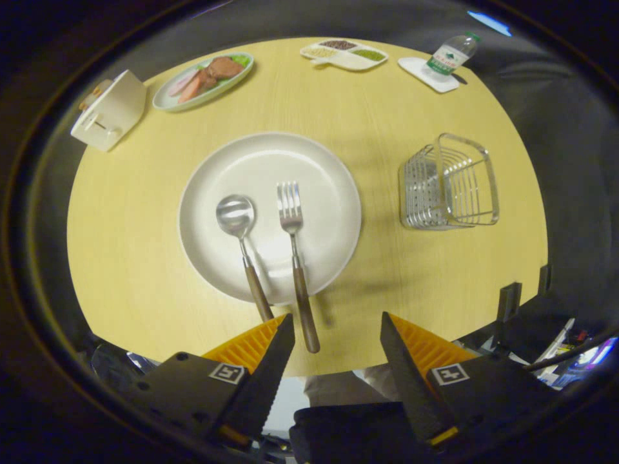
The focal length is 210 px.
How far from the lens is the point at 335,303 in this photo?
0.235 meters

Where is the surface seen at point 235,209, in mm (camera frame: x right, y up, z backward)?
(-86, 30, -233)

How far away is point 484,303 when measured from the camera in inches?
8.99

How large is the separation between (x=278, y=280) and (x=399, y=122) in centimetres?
31.1

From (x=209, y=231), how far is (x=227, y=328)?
13.7cm

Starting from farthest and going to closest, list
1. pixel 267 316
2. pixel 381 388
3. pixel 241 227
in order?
pixel 381 388 → pixel 241 227 → pixel 267 316

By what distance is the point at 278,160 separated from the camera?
241 mm

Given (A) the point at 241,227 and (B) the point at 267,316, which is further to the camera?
(A) the point at 241,227

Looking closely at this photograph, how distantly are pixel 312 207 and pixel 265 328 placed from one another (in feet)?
0.522

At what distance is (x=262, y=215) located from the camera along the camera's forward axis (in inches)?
9.35

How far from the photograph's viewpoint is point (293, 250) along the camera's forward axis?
0.229 m

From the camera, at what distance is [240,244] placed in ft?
0.743

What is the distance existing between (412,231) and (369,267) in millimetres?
80

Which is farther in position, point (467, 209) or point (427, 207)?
point (467, 209)

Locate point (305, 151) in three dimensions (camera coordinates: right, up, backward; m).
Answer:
(-0.007, 0.110, -0.235)

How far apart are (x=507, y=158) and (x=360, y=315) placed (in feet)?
1.538

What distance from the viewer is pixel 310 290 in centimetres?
20.8

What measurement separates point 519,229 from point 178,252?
55.7 centimetres

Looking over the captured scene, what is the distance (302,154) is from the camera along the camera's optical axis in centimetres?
23.9

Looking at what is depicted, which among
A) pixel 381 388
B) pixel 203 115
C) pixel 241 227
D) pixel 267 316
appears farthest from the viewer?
pixel 381 388

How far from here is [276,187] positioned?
240 millimetres

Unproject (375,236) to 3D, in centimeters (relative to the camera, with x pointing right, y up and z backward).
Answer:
(7.9, -0.6, -24.5)

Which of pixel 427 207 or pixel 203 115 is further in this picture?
pixel 203 115
